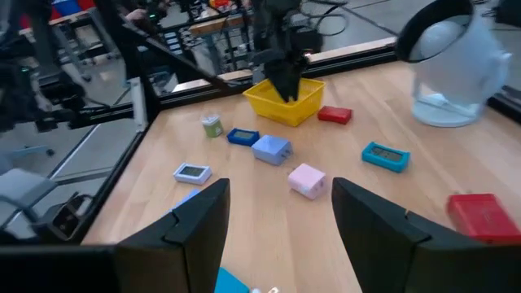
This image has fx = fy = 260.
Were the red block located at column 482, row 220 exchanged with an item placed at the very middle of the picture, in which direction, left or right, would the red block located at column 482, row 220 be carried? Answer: Left
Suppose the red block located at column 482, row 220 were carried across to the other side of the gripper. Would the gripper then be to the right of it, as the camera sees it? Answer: Yes
